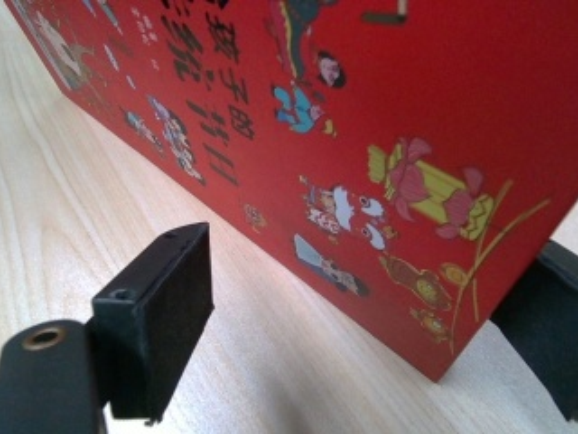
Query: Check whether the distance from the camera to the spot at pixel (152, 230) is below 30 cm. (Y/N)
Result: Y
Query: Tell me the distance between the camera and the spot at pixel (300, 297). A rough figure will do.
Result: 14 cm
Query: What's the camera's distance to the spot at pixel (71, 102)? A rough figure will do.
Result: 23 cm
